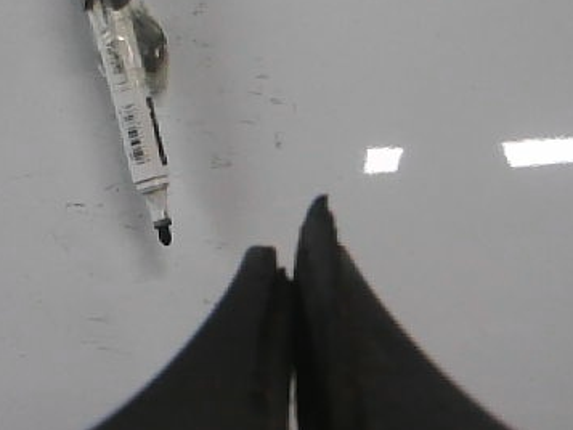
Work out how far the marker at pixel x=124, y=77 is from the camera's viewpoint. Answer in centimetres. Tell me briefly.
Looks like 30.9 cm.
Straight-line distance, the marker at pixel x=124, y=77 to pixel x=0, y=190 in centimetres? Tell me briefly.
The distance is about 7.6 cm.
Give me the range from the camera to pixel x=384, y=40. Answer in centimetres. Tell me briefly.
Estimated at 33.0 cm.
